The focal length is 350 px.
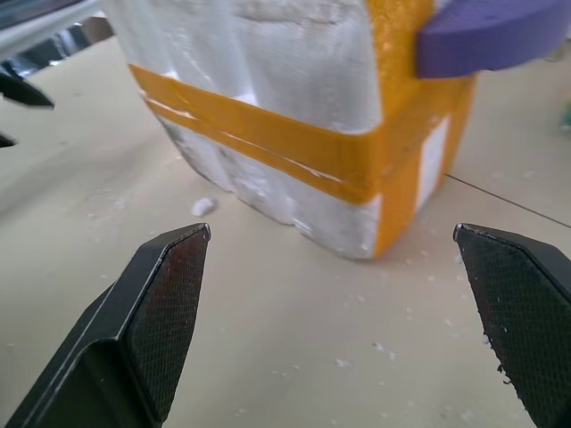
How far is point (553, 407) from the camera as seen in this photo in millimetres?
64

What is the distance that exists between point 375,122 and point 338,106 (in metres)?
0.018

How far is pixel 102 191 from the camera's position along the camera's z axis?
0.413 metres

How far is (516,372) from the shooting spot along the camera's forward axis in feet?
0.244

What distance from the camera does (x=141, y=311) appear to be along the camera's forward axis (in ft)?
0.204

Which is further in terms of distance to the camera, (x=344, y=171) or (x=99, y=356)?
(x=344, y=171)

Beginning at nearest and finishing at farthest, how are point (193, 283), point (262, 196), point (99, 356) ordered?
point (99, 356), point (193, 283), point (262, 196)

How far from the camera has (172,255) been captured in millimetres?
76

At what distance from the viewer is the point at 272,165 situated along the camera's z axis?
238 millimetres

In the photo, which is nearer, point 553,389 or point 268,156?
point 553,389

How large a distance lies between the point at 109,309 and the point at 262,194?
23.0 centimetres

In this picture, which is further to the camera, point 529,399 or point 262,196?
point 262,196

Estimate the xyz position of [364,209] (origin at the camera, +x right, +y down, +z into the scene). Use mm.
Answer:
(49, -3, 208)

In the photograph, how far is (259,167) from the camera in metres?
0.255

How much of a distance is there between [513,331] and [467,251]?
26 millimetres

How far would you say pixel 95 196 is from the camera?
1.343 ft

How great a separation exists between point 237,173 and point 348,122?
5.67 inches

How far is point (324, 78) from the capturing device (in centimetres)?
15.4

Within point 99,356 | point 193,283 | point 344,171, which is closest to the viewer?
point 99,356

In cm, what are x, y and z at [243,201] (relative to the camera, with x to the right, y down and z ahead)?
(-3.5, -1.2, 32.6)

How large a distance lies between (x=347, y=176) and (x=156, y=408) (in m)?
0.150

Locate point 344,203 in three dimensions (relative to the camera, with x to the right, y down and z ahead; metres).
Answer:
(0.038, -0.006, 0.211)

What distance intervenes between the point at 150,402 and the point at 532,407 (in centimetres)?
7.4
